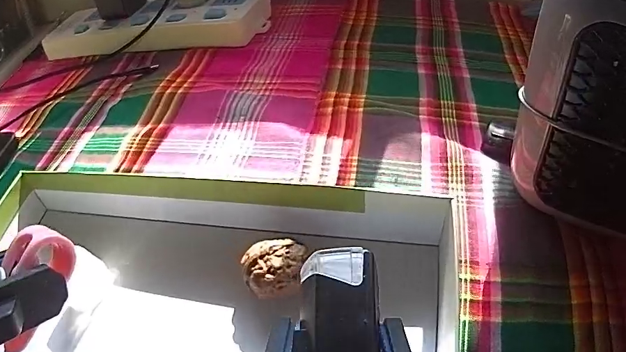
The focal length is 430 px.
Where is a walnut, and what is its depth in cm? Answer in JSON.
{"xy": [271, 264], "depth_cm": 17.1}
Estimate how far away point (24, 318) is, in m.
0.109
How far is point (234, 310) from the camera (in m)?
0.185
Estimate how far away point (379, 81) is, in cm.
29.2
